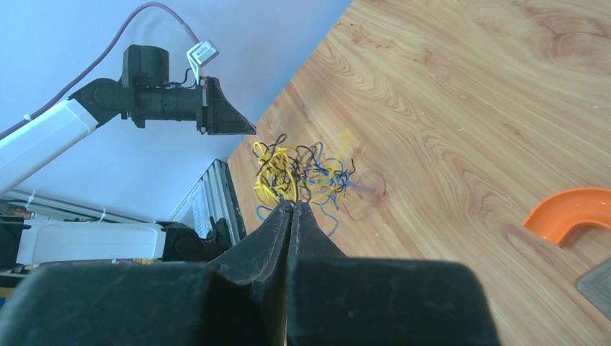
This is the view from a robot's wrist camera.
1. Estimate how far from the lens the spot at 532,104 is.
It's roughly 343mm from the lens.
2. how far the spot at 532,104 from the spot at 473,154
It comes to 80mm.
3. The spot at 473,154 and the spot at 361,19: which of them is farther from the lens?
That's the spot at 361,19.
